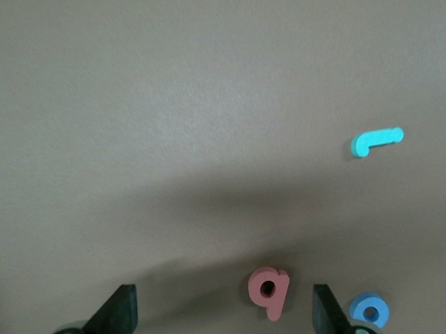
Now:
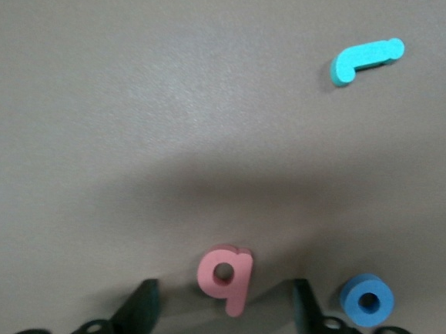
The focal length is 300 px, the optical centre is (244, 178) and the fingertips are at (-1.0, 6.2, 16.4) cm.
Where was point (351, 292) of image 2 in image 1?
[359, 305]
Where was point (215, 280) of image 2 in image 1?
[261, 293]
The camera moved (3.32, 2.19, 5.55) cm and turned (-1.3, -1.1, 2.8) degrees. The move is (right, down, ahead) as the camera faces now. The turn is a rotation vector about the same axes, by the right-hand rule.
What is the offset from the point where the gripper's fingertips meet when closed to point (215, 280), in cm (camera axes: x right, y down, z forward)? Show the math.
In image 1: (261, 293)
Lens distortion: small
Without the rotation = (261, 293) rotated by (1.3, 1.1, -2.8) degrees = (272, 284)
Shift in x = 272 − 215 = 57 px
Pixels from centre = 272 − 244 = 28 px
Depth = (focal length × move right − pixels from centre × move ahead) ÷ shift = (300 × 3.32 − 28 × 5.55) ÷ 57 = (996 − 155.4) ÷ 57 = 840.6 ÷ 57 = 14.7 cm
Right of the camera = (x − centre x) × depth ÷ focal length = (215 − 244) × 14.7 ÷ 300 = -1.4 cm
Down from the camera = (y − centre y) × depth ÷ focal length = (280 − 178) × 14.7 ÷ 300 = 5.0 cm
Offset = (right, down, depth) − fingertips = (-1.4, 5.0, 14.7) − (-1.0, 6.2, 16.4) = (-0.4, -1.2, -1.7) cm
Is that point where the fingertips would close? maybe
